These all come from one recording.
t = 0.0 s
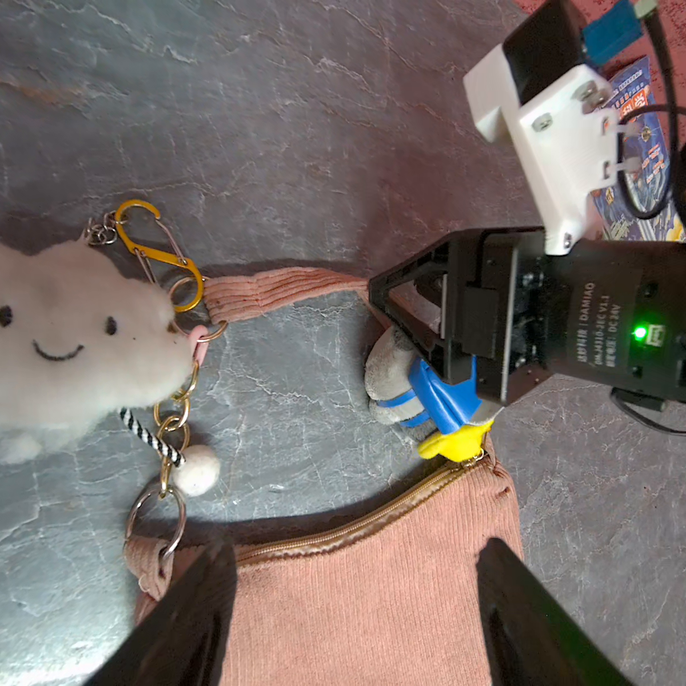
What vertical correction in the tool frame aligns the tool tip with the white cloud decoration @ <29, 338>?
up 2.5 centimetres

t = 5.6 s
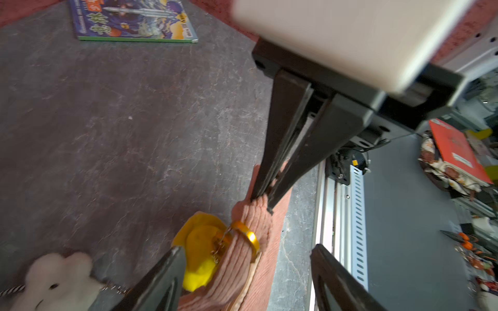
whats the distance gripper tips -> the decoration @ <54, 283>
27.6 centimetres

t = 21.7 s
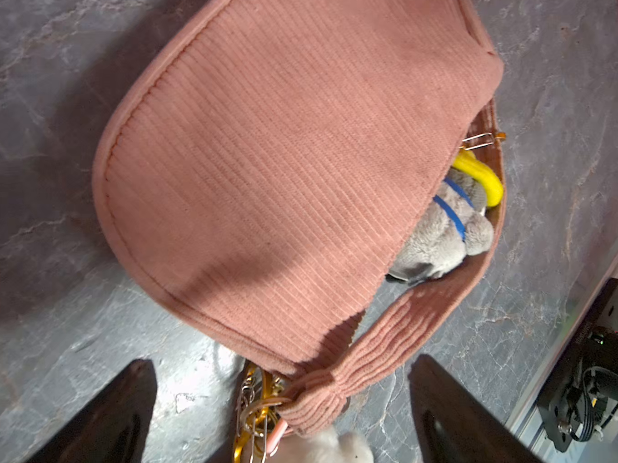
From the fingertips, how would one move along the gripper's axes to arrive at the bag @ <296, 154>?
right 0.7 centimetres, up 4.3 centimetres, forward 6.6 centimetres

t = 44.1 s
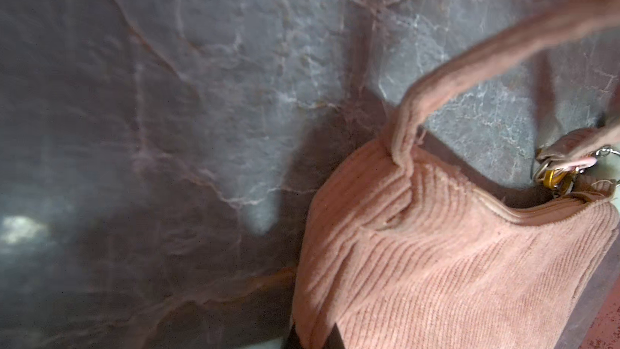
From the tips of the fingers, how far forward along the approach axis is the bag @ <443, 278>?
2.0 centimetres

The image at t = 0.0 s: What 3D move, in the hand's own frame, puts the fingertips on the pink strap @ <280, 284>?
left 4.3 centimetres, up 1.4 centimetres, forward 15.1 centimetres

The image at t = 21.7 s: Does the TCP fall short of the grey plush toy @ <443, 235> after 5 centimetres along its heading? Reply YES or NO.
YES

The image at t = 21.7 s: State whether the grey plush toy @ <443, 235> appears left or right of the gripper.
right

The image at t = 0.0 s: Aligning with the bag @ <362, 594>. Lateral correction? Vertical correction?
right 0.5 centimetres, down 13.7 centimetres

